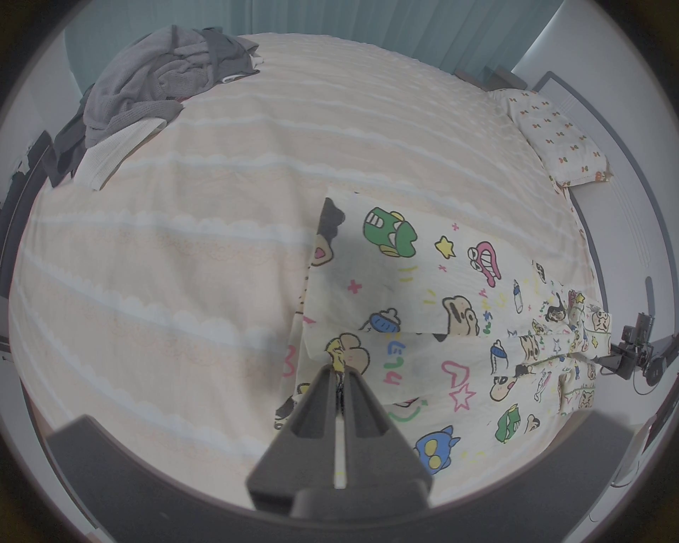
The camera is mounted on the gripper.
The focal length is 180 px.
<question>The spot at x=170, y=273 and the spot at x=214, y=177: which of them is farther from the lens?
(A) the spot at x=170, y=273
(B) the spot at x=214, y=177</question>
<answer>B</answer>
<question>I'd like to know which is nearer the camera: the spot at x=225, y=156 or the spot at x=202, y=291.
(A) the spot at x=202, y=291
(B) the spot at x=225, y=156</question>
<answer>A</answer>
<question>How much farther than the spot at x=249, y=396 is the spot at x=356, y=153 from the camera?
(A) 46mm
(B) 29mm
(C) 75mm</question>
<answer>C</answer>
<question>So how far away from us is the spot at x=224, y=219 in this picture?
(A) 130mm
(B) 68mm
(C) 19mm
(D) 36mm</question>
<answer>A</answer>
